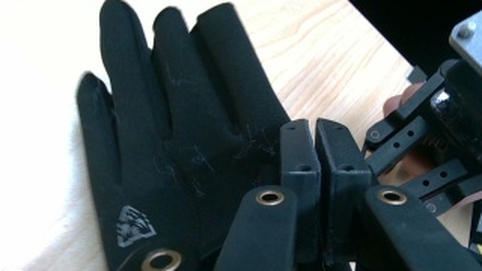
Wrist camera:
Which is farther from the spot the photo was taken from, the small label or the glove? Answer: That's the glove.
Would you mind estimating how wide the small label is? Answer: Looks like 1.3 cm.
